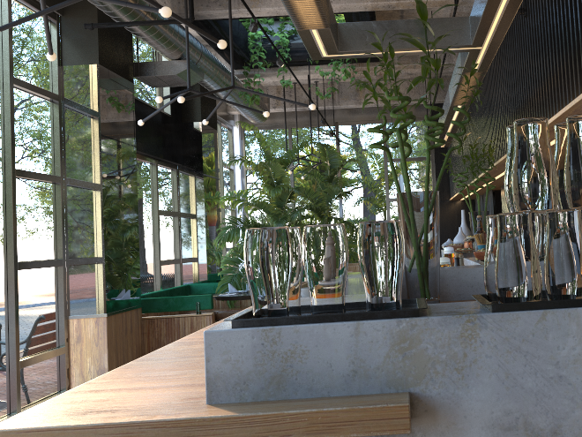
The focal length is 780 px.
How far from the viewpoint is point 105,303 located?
818cm

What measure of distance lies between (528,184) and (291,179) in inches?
575

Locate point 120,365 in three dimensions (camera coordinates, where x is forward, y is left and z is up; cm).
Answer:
(848, 171, -149)

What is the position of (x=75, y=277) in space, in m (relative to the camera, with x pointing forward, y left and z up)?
(8.23, 2.09, -0.57)

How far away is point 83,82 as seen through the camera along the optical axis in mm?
8262

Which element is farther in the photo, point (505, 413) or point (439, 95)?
point (439, 95)

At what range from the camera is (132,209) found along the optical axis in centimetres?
905

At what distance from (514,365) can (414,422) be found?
0.24 metres

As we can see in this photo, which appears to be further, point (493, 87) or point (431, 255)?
point (493, 87)

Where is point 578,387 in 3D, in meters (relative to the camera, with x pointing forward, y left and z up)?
(1.58, -0.60, -0.35)

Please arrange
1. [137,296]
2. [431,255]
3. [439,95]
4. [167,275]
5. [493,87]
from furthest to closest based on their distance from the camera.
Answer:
1. [439,95]
2. [167,275]
3. [137,296]
4. [493,87]
5. [431,255]

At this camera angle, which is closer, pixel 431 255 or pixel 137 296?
pixel 431 255

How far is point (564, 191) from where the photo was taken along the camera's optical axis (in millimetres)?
1743

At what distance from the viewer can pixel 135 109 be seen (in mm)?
10185

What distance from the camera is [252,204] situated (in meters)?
12.4

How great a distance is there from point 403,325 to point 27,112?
6.72 meters

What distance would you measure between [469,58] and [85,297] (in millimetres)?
5292

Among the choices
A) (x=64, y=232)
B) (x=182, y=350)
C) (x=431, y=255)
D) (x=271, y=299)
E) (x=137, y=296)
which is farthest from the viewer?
(x=137, y=296)

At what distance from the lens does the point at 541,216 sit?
69.3 inches

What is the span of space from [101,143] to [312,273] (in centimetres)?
683

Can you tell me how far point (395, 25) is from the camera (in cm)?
388

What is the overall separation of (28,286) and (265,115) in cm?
265

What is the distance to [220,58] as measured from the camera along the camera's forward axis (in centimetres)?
1219
